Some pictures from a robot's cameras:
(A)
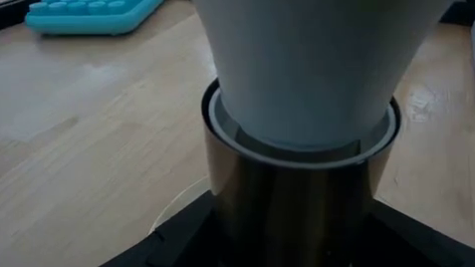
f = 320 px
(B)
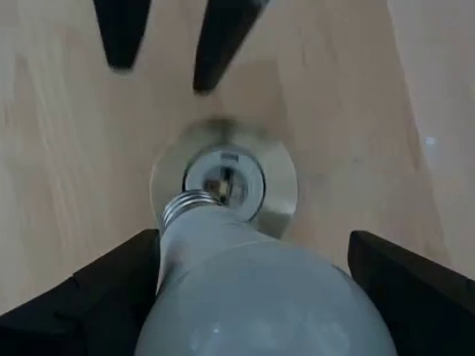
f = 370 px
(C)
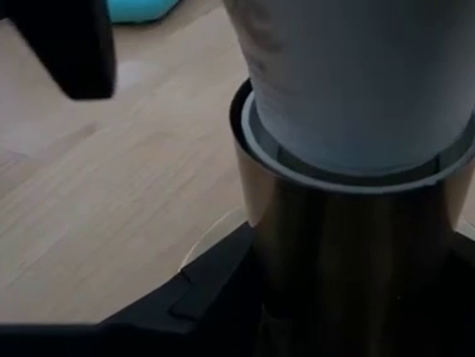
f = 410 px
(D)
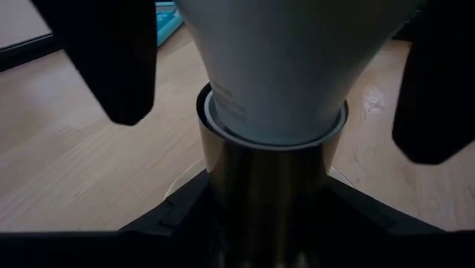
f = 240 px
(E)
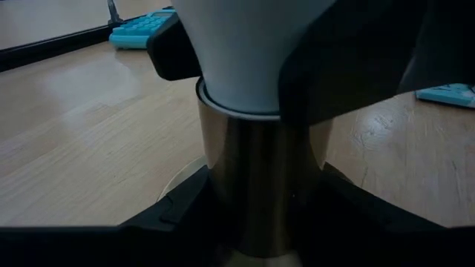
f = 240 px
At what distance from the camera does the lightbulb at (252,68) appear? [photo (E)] 53 millimetres
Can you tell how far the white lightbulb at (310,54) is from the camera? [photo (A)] 48 millimetres
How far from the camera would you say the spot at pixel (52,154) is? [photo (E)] 142 millimetres
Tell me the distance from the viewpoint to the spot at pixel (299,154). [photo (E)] 66 millimetres
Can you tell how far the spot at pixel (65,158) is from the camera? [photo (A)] 172 millimetres
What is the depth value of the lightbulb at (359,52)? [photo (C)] 46 millimetres
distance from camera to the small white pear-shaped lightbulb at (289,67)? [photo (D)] 46 millimetres
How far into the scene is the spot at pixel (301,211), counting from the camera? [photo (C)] 63 millimetres
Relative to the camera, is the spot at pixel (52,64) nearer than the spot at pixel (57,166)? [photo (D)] no
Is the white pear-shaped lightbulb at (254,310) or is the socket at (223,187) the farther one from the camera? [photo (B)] the socket
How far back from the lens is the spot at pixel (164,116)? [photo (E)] 174 millimetres
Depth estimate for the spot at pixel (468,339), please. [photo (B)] 64 millimetres
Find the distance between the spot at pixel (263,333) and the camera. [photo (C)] 100 millimetres
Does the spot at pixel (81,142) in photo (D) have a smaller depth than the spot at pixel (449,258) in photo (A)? no
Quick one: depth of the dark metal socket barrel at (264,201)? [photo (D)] 70 millimetres
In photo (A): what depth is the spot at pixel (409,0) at 43 millimetres
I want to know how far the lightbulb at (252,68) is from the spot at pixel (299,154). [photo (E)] 27 millimetres
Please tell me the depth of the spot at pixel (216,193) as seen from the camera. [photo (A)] 77 millimetres
